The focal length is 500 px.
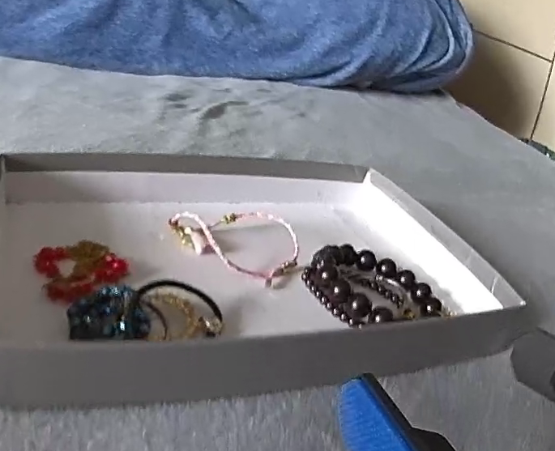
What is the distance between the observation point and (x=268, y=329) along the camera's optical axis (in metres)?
0.26

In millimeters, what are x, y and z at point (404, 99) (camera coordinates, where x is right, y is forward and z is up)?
(269, 983, 254)

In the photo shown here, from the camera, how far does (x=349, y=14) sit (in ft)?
2.96

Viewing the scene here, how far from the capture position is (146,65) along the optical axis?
32.20 inches

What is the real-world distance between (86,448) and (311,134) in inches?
18.96

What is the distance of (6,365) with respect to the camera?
152mm

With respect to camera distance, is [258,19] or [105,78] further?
[258,19]

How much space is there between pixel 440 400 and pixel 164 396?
0.14 meters

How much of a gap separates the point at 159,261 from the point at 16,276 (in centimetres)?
8.3

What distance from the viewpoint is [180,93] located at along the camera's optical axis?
66.0cm

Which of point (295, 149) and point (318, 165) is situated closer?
point (318, 165)

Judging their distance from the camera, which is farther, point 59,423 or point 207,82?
point 207,82

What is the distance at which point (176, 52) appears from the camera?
829 millimetres

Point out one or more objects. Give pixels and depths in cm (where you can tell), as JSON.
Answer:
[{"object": "grey cardboard tray", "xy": [228, 361], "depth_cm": 18.9}, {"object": "pink cord bracelet", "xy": [232, 240]}, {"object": "dark bead bracelet", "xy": [377, 284]}]

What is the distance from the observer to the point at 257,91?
76.1cm

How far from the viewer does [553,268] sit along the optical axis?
42.5cm

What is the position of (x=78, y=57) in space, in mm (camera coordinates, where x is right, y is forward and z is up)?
(-326, 772, 293)

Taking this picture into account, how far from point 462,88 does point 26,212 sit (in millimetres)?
1723
